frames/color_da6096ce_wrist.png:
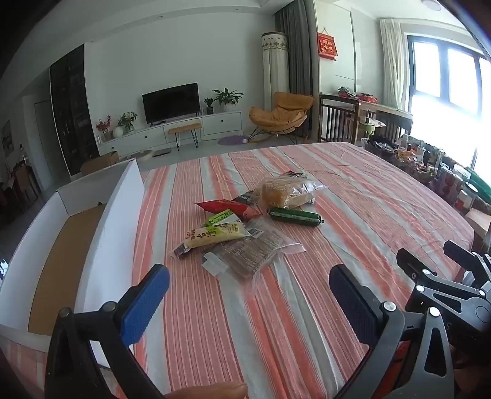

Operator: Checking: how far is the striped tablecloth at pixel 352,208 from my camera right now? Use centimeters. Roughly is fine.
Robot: Estimated at 37 cm.
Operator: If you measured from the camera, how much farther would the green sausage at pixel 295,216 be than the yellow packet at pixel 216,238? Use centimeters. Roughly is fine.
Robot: About 6 cm.
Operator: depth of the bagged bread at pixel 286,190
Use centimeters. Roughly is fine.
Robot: The camera is 32 cm from the bagged bread at pixel 286,190.
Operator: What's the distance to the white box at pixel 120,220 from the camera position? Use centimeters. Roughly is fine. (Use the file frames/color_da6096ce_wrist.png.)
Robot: Roughly 27 cm from the viewpoint.
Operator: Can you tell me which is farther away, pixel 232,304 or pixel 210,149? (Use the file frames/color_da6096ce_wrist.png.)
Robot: The farther one is pixel 210,149.
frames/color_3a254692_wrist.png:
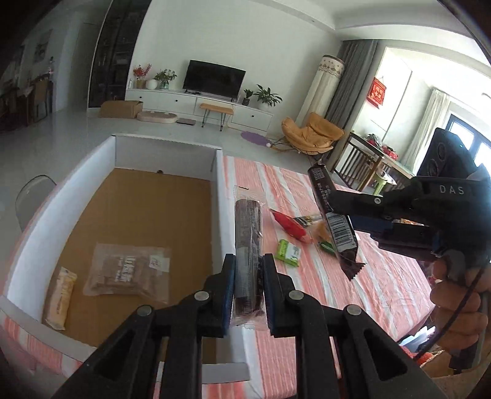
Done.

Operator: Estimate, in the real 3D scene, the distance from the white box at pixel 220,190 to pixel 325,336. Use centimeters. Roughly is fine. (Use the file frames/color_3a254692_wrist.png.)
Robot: I'd say 30 cm.
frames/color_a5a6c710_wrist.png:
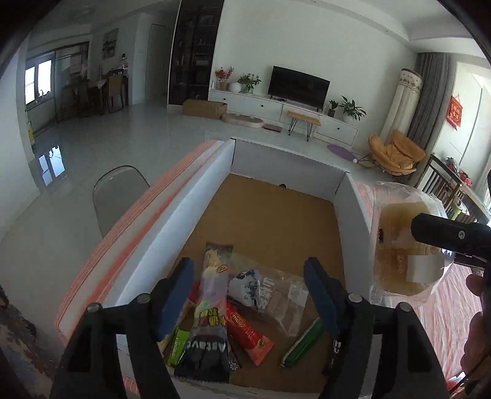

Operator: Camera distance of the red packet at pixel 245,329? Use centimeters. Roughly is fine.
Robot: It's roughly 18 cm from the lens.
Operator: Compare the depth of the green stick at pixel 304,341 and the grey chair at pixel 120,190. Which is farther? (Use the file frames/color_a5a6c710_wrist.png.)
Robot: The grey chair.
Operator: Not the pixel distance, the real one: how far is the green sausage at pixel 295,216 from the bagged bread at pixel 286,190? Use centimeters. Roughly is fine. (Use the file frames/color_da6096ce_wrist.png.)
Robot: ~5 cm
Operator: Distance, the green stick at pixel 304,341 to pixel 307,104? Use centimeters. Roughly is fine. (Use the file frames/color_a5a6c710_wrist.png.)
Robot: 295 cm or so.
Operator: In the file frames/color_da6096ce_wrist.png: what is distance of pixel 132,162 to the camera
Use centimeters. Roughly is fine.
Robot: I'd say 41 cm.
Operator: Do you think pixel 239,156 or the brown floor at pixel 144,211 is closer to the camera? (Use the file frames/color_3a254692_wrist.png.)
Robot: The nearer one is the brown floor at pixel 144,211.
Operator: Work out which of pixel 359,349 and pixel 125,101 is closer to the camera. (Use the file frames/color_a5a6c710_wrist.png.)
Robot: Pixel 359,349 sits closer.
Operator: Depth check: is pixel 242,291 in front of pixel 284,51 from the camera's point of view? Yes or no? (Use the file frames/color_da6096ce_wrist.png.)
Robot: Yes
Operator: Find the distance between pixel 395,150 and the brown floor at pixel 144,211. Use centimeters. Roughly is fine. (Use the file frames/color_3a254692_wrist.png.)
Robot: Somewhere around 376 cm.
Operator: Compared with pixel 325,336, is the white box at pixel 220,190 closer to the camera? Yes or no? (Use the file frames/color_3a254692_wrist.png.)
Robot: No
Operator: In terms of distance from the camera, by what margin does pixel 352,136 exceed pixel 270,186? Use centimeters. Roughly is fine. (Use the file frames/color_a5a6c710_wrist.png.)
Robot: About 193 cm further away.
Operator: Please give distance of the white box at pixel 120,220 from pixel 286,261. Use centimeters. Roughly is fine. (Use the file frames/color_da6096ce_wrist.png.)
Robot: Just about 29 cm.
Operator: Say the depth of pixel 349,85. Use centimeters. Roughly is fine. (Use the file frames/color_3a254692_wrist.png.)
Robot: The camera is 204 cm from pixel 349,85.
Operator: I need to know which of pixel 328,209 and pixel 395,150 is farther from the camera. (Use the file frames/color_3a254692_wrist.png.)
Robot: I think pixel 395,150.
